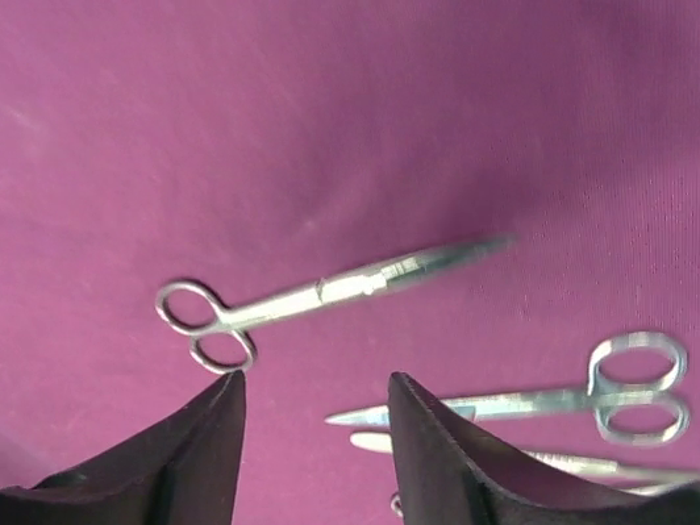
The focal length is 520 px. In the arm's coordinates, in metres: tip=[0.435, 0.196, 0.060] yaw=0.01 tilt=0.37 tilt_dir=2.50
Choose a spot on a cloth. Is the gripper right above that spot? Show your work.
Cloth: at (92, 151)
Where the gripper would land: (354, 301)
Gap right in the picture ≈ -0.090 m
Gap up in the picture ≈ 0.047 m
Picture right, in the arm's axes = (cos(yaw), sin(yaw)) = (cos(0.01), sin(0.01)) = (1.000, 0.010)
Picture up, in the arm's axes = (-sin(yaw), cos(yaw)) = (-0.010, 1.000)
Move = gap right × picture right + gap up × picture up = -0.090 × (1.000, 0.010) + 0.047 × (-0.010, 1.000) = (-0.090, 0.046) m
New position = tip + move = (0.435, 0.196) + (-0.090, 0.046) = (0.345, 0.242) m
Distance to move = √((-0.090)² + 0.046²) = 0.101 m
Lined up (within 0.02 m)? 0.101 ≥ 0.02, so no
